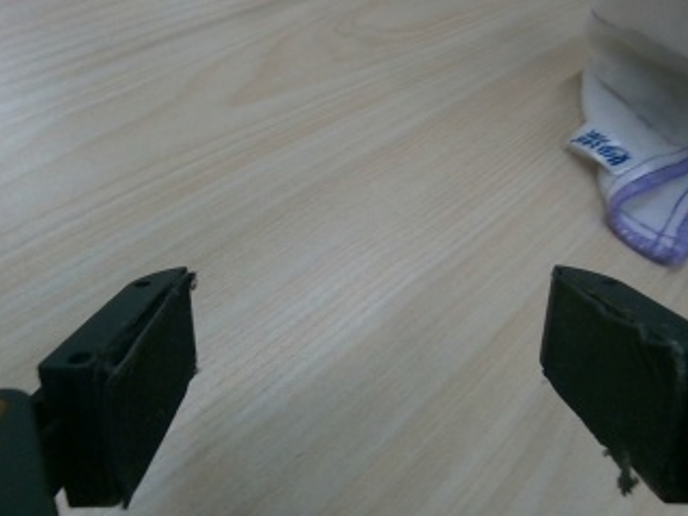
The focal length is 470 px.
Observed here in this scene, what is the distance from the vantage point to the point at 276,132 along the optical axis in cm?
18.4

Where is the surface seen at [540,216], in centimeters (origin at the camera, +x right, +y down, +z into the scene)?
(7.6, -1.6, 18.1)

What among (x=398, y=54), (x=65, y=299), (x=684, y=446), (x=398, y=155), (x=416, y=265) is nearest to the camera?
(x=684, y=446)

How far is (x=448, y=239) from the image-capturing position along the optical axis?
0.167m

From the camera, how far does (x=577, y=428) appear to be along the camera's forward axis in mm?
136

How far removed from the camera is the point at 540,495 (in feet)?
0.406

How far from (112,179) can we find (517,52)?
0.206m

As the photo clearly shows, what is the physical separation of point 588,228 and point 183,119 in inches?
6.37

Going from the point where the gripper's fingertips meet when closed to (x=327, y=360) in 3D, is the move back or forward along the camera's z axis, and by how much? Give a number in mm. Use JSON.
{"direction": "forward", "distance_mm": 21}

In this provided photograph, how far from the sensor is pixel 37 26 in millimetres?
196

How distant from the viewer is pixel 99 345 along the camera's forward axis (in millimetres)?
65

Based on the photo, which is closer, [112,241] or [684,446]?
[684,446]

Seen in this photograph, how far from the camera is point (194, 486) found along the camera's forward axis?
11.2 centimetres

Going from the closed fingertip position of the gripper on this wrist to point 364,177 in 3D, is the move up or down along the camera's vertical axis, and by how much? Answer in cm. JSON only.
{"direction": "up", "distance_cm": 3.8}

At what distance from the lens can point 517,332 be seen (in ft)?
0.494

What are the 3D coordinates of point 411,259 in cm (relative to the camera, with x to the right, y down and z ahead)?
(2.3, 0.0, 16.0)

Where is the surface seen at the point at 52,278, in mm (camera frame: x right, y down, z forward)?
(-86, 6, 135)

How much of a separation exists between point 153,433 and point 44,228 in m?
0.100

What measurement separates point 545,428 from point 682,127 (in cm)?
16.3

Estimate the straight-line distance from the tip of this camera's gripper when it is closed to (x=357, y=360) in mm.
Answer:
32

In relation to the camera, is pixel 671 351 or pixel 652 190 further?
pixel 652 190

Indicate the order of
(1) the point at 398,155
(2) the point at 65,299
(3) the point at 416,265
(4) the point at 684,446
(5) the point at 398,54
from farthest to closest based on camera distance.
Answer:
(5) the point at 398,54, (1) the point at 398,155, (3) the point at 416,265, (2) the point at 65,299, (4) the point at 684,446

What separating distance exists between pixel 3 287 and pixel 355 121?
0.137 meters

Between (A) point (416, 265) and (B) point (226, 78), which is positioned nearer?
(A) point (416, 265)

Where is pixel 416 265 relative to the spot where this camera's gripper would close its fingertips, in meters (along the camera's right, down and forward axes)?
(0.017, -0.005, 0.045)

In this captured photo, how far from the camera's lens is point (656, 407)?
67mm

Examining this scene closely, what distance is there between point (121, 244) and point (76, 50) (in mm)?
104
